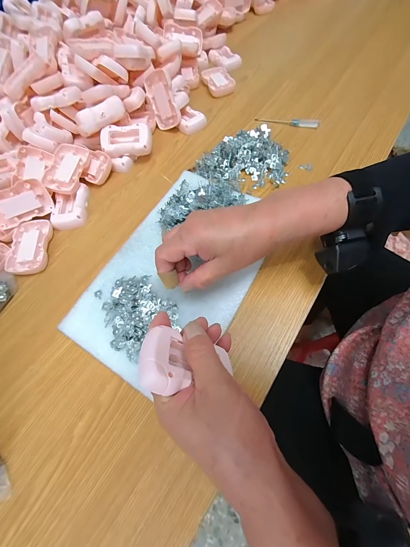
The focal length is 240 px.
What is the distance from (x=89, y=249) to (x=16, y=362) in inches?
6.79

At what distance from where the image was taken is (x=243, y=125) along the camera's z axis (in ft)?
1.617

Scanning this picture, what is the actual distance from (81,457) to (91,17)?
2.449 ft

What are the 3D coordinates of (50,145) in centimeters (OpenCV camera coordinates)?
(-27.5, -22.8, 42.8)

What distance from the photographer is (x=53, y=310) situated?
0.324m

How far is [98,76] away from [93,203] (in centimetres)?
24.0

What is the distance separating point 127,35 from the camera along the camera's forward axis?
499 millimetres

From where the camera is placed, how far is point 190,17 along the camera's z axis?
55.8 cm

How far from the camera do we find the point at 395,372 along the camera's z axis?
9.89 inches

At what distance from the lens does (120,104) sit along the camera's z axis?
0.423m

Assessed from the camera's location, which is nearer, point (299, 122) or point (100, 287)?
point (100, 287)

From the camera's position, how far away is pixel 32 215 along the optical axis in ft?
1.241

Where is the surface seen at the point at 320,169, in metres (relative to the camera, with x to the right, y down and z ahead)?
(0.194, -0.175, 0.404)

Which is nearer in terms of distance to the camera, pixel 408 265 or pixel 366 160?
pixel 366 160

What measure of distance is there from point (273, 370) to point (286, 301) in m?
0.084

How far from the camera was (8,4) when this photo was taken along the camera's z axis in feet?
1.716

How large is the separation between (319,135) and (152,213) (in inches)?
13.72

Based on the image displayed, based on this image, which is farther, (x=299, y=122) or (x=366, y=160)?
(x=299, y=122)

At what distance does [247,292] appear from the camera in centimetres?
30.5

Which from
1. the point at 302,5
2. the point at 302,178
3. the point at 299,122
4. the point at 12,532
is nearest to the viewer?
the point at 12,532

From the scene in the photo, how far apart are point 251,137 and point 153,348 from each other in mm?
420

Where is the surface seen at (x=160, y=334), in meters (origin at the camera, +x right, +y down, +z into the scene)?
(-0.037, 0.051, 0.200)

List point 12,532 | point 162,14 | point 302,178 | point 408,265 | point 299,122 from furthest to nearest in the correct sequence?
point 162,14 > point 408,265 > point 299,122 > point 302,178 > point 12,532
